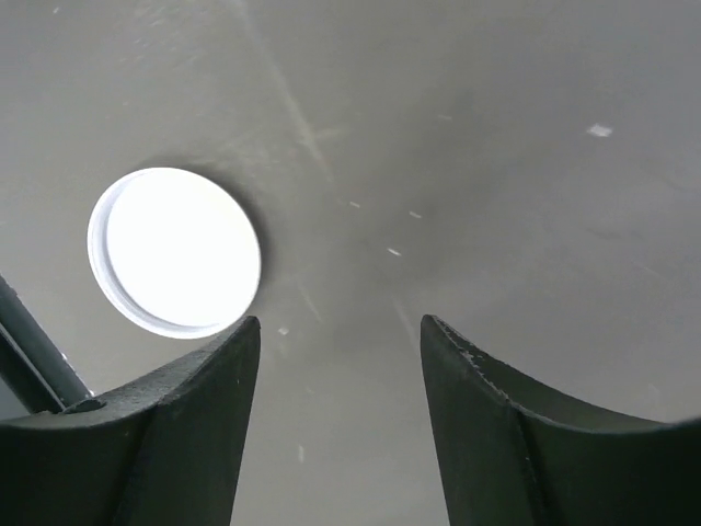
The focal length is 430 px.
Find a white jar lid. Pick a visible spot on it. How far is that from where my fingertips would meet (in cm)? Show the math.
Where the fingertips would meet: at (339, 325), depth ≈ 14.9 cm
White jar lid: at (173, 249), depth ≈ 21.7 cm
Ahead = object depth − fingertip depth = 21.7 − 14.9 = 6.8 cm
Right of the fingertips ≈ -8.6 cm
Down from the fingertips ≈ -2.9 cm
Distance = √(ahead² + right² + down²) = √(6.8² + (-8.6)² + (-2.9)²) = 11.3 cm
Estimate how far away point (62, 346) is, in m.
0.239
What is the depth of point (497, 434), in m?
0.074
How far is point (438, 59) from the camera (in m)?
0.186
